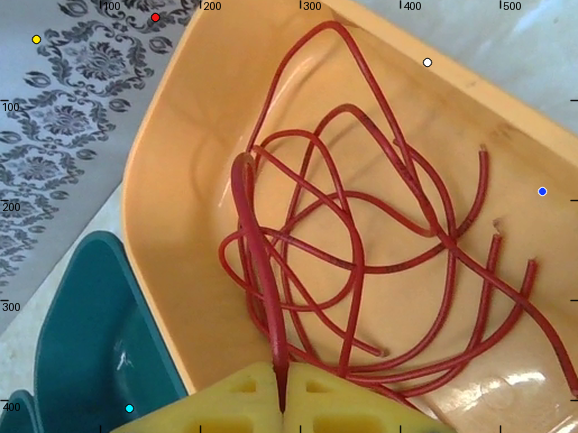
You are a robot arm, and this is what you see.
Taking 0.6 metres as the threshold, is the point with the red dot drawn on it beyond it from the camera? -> no
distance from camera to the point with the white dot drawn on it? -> about 0.130 metres
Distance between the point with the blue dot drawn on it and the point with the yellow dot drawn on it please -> about 0.275 metres
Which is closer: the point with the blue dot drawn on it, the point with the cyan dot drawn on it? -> the point with the blue dot drawn on it
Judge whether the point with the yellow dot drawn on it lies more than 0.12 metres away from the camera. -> yes
